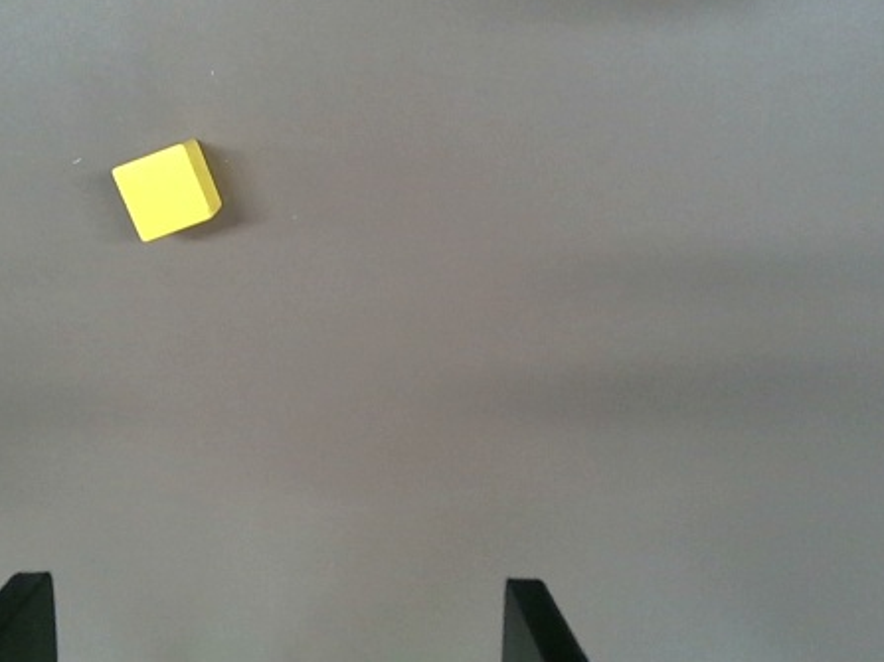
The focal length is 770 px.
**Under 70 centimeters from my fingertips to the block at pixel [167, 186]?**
Yes.

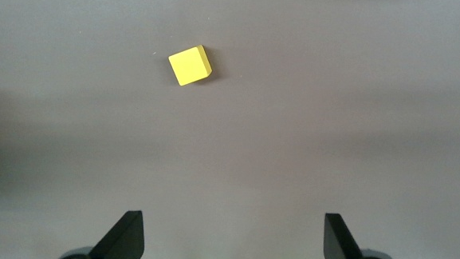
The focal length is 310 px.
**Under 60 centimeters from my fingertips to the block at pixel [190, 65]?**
Yes.

